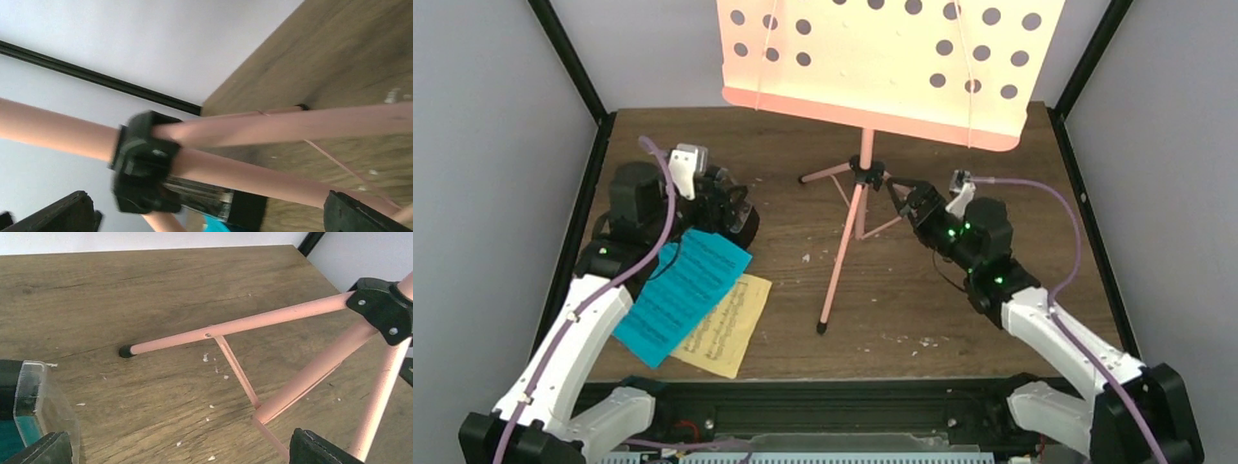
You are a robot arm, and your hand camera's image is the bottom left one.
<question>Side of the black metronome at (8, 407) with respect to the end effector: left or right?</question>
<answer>left</answer>
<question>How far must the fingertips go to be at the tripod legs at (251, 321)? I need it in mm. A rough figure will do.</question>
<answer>217 mm</answer>
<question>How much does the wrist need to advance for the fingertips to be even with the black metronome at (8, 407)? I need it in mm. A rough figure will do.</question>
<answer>53 mm</answer>
